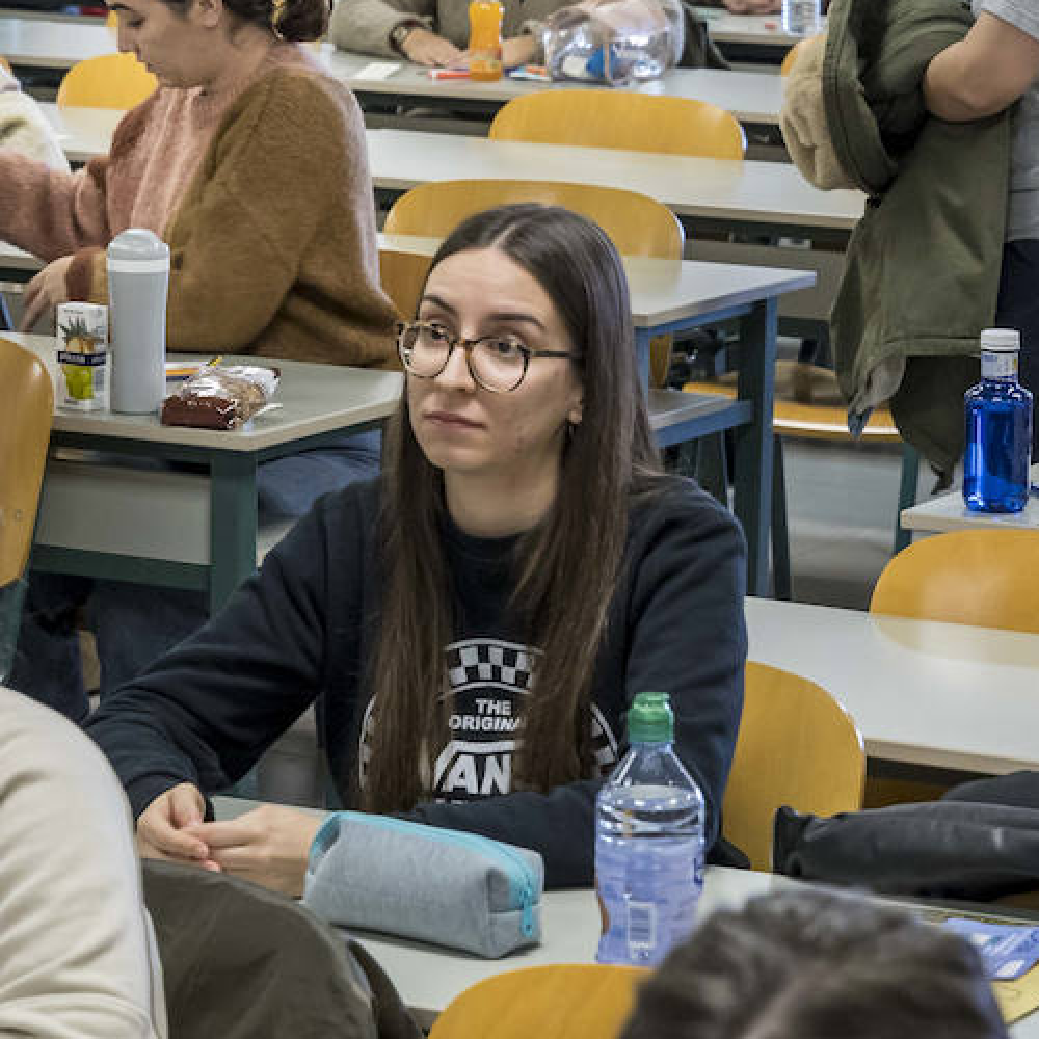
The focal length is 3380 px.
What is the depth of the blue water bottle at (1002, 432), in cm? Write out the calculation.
Edges: (1000, 327), (996, 513)
Physical size ≈ 21.1 cm
Size in pixels = √((1000 − 996)² + (513 − 327)²) = 186 px
Distance = focal length × physical size ÷ size in pixels = 3380 × 21.1 ÷ 186 = 383.4 cm
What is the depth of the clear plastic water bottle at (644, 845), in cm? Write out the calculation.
Edges: (654, 691), (644, 967)
Physical size ≈ 21.1 cm
Size in pixels = √((654 − 644)² + (967 − 691)²) = 276 px
Distance = focal length × physical size ÷ size in pixels = 3380 × 21.1 ÷ 276 = 258.4 cm
